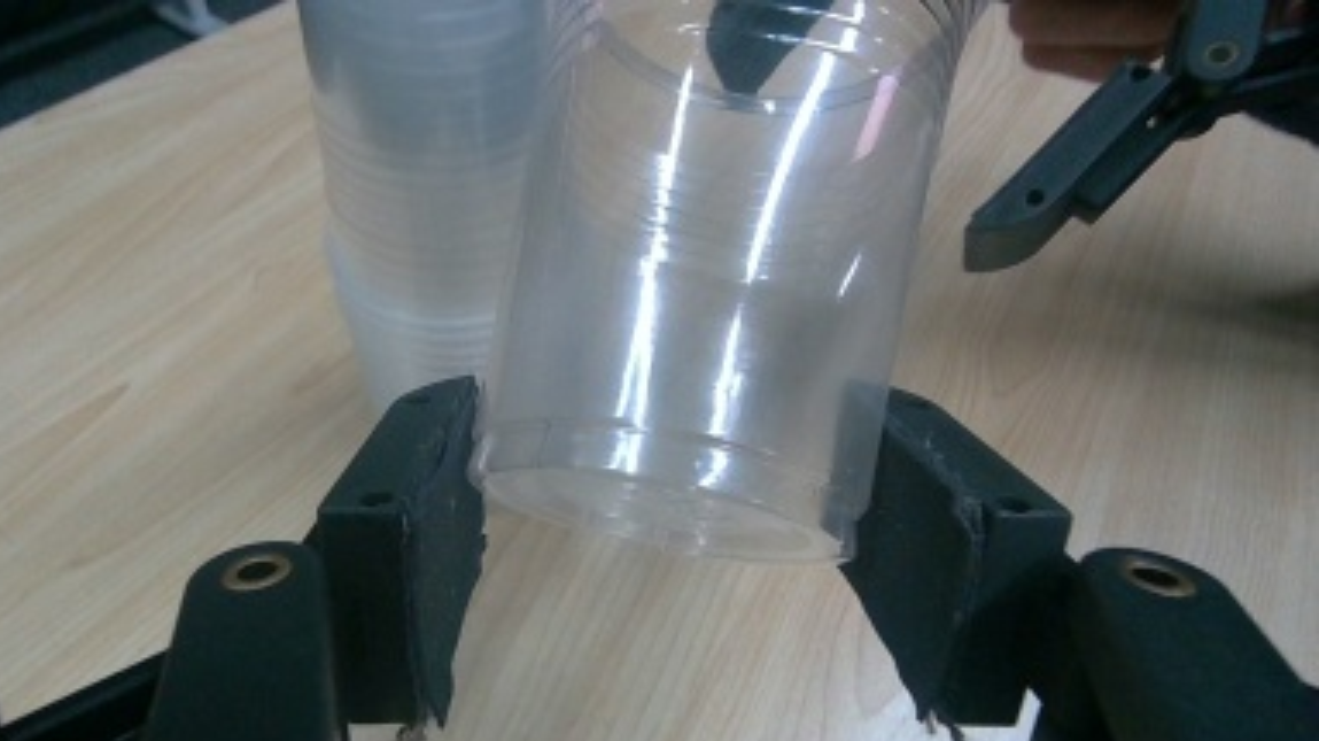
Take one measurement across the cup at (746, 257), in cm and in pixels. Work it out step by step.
Real size ≈ 4.6 cm
Edge pixels: (528, 208), (904, 294)
Size in pixels = √((904 - 528)² + (294 - 208)²) = 386 px
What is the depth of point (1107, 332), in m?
0.32
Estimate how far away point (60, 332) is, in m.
0.30
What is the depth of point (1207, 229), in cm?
36.7
